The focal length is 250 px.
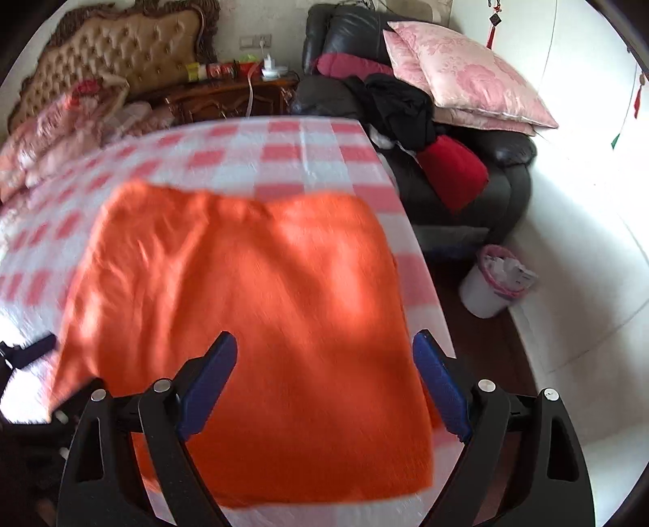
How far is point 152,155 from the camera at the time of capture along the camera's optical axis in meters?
0.32

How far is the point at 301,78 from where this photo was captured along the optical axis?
0.83 metres

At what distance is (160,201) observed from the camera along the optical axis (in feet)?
0.64

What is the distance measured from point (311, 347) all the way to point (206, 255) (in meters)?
0.11

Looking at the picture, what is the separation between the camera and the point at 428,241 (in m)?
0.81

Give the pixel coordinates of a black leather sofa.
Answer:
(479, 194)

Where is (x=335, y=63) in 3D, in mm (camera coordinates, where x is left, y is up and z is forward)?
(-29, 782, 706)

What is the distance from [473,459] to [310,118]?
1.670 feet

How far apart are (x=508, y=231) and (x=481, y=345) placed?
18.36 inches

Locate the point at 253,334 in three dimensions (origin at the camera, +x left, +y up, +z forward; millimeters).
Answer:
(46, -39, 147)

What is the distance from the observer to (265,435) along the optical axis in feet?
0.36

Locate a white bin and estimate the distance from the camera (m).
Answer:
[486,288], 0.767 m

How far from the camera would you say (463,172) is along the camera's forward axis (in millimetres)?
548

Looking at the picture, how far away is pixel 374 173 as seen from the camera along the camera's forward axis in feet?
1.00

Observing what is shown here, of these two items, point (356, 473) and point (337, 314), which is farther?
point (337, 314)

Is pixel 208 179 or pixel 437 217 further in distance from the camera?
pixel 437 217

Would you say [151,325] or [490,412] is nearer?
[490,412]

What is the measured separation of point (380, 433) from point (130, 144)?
2.074ft

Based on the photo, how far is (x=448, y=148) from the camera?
0.54m
